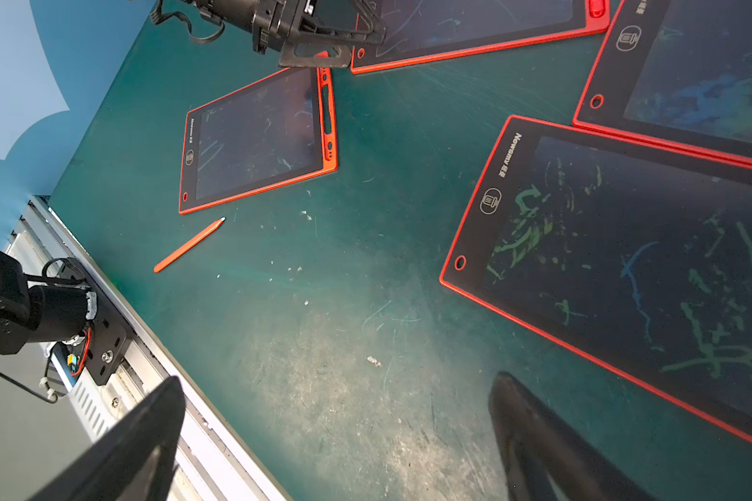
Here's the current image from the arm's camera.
### From the camera, how far is the tablet located at (619, 244)?
(A) 0.34 metres (B) 0.14 metres (C) 0.22 metres
(C)

### Could you tell me how far to the left or right the tablet located at (619, 244) is from the fingers?
(A) left by 0.19 metres (B) right by 0.19 metres
(B)

### You're trying to reach the stylus located at (188, 246). Move left or right?
(A) right (B) left
(B)

